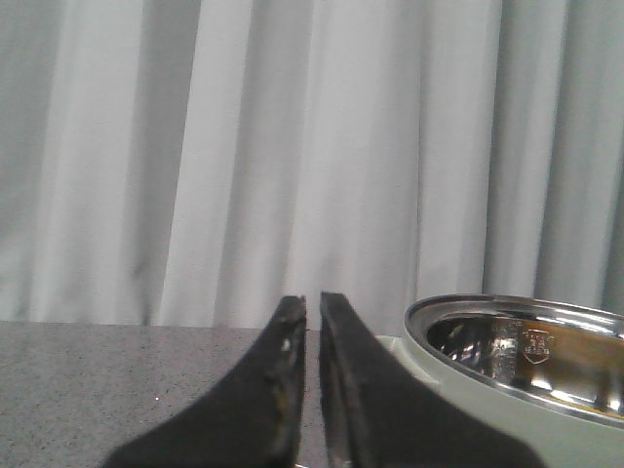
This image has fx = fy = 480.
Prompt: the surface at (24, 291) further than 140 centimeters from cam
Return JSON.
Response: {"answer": false}

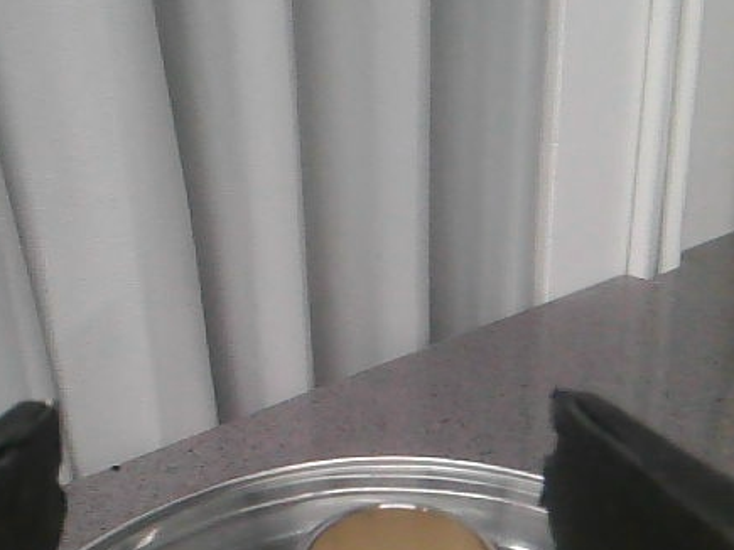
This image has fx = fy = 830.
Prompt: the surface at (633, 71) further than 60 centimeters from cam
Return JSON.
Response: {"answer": true}

